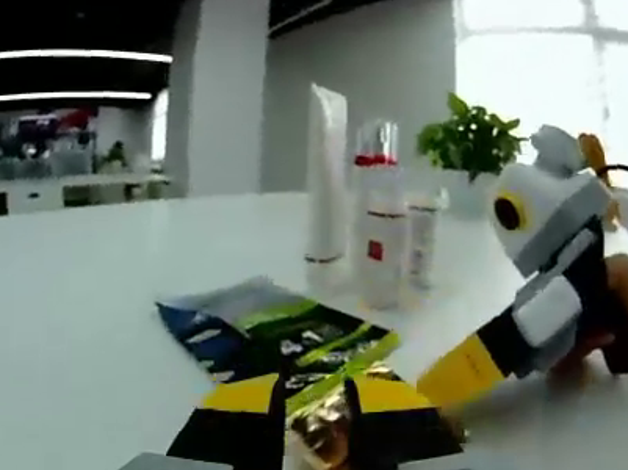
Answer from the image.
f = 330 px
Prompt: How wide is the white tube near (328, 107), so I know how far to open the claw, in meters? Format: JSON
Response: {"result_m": 0.033}

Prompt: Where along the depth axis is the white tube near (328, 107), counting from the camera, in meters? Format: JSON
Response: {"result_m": 0.271}

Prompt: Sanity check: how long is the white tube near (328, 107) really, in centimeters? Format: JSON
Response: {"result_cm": 16.4}

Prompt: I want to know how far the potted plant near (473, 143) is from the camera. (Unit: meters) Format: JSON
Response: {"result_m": 0.874}

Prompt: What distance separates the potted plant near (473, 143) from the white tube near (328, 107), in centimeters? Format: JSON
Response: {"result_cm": 77.8}

